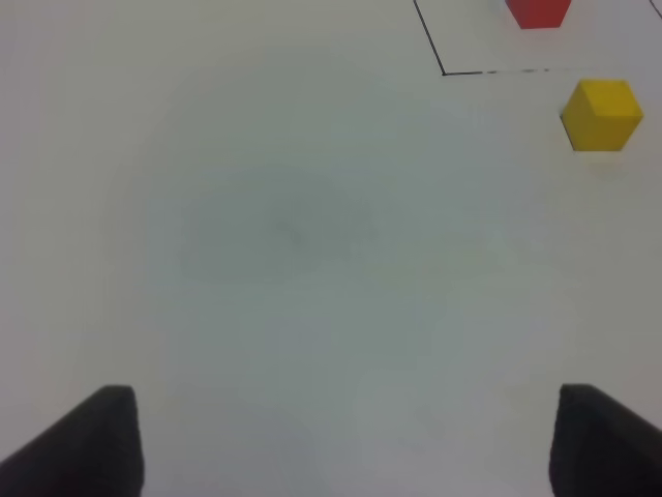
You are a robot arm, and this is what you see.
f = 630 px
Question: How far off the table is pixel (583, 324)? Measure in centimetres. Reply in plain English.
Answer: It's 0.0 centimeters up.

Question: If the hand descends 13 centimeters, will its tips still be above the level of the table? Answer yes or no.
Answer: Yes

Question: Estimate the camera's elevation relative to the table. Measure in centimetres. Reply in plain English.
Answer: The camera is at 32.0 centimeters.

